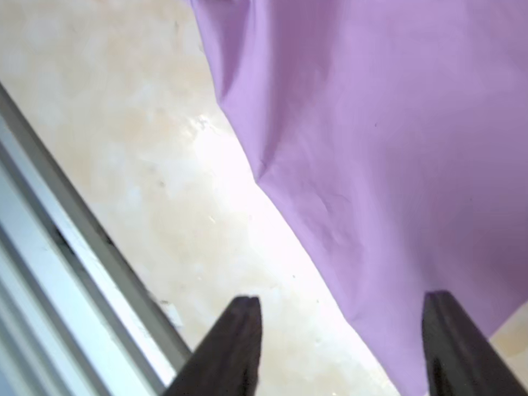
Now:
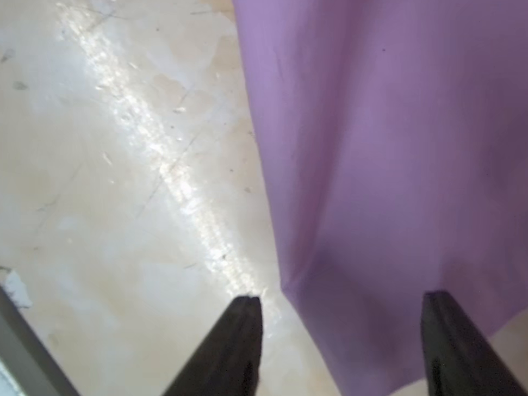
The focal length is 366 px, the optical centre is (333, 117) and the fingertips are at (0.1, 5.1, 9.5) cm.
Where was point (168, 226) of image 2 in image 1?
[255, 259]
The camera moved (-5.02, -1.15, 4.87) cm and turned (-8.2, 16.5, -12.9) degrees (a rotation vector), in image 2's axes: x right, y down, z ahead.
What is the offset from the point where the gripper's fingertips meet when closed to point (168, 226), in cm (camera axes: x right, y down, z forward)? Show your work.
Match in image 1: (255, 259)
Lens distortion: small
Without the rotation = (255, 259) rotated by (8.2, -16.5, 12.9) degrees = (113, 180)
Parallax in x = 113 - 168 = -55 px
Pixels from centre = 113 - 333 = -220 px
Depth = (focal length * move right - pixels from centre * move ahead) / parallax = (366 * (-5.02) - (-220) * 4.87) / (-55) = (-1837.32 - (-1071.4)) / (-55) = -765.92 / (-55) = 13.9 cm
Right of the camera: about -6.3 cm
Down from the camera: about 3.9 cm
Offset = (right, down, depth) - fingertips = (-6.3, 3.9, 13.9) - (0.1, 5.1, 9.5) = (-6.4, -1.2, 4.4) cm
Would the fingertips close on that exact spot? no
